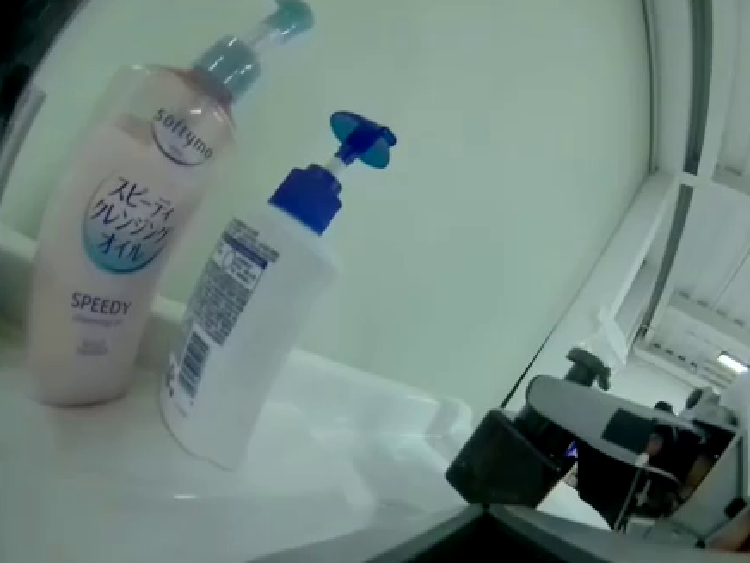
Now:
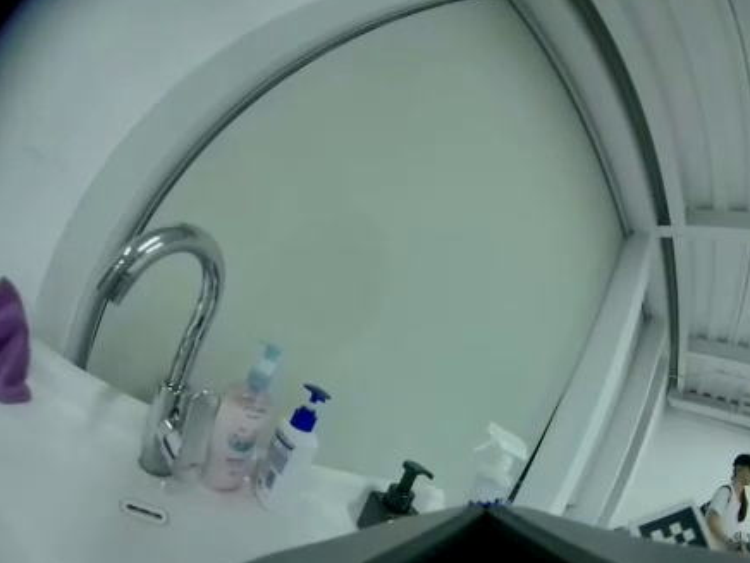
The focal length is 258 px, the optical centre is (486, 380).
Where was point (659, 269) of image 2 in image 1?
[670, 216]
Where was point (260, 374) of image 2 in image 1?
[240, 54]
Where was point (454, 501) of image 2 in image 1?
[443, 421]
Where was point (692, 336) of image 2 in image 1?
[675, 292]
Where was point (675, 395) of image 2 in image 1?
[640, 344]
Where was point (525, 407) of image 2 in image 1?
[529, 322]
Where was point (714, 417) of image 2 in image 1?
[672, 373]
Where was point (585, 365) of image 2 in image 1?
[588, 292]
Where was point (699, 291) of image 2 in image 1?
[696, 250]
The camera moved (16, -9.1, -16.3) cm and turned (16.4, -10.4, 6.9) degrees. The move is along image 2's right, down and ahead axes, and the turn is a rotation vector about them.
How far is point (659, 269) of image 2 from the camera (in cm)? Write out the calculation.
Match in image 1: (670, 216)
Lens distortion: too large to triangulate
Depth ≈ 170.8 cm
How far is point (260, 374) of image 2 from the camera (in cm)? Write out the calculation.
Match in image 1: (240, 54)
Lens distortion: too large to triangulate
Depth ≈ 24.4 cm
